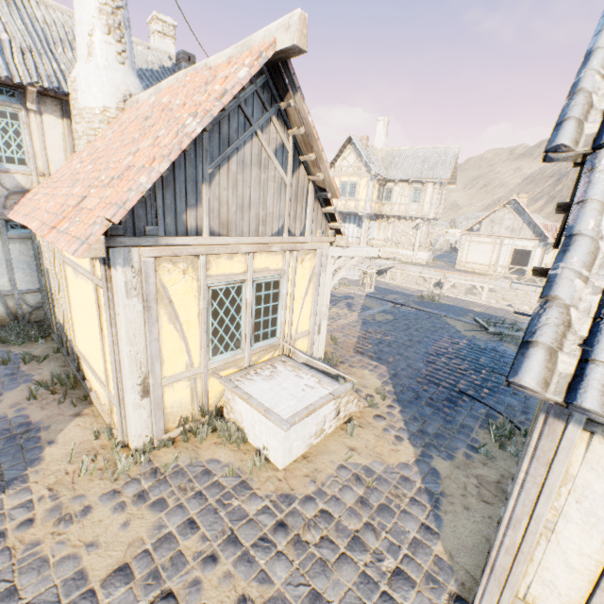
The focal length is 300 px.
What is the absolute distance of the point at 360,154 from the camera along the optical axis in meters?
25.0

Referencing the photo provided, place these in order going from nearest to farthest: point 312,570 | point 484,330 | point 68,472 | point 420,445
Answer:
point 312,570 < point 68,472 < point 420,445 < point 484,330

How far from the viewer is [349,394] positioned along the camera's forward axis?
5.36 metres

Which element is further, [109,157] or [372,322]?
[372,322]

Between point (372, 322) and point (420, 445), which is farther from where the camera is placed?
point (372, 322)

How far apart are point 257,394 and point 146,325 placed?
1946mm

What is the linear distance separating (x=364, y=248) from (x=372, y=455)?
426cm

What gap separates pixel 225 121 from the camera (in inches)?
164

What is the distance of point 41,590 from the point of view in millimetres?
2822

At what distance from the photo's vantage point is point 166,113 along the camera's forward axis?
4.56m

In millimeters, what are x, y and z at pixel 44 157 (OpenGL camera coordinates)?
(-6430, 3622, -7551)

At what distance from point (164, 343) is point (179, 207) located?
1.91m

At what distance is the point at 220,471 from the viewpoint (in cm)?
424

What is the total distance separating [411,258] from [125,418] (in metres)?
27.2

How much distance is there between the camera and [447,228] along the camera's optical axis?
44.7 m

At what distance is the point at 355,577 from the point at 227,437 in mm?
2515

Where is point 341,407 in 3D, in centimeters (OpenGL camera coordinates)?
(68, -183, -524)

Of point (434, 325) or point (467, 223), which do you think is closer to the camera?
point (434, 325)

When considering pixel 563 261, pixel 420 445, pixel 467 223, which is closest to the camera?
pixel 563 261

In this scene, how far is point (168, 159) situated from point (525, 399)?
813cm

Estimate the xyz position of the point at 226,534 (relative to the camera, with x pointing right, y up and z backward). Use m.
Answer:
(-0.86, -2.64, -3.43)

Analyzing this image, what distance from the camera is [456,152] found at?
25375 millimetres

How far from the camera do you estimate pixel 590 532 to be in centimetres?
209
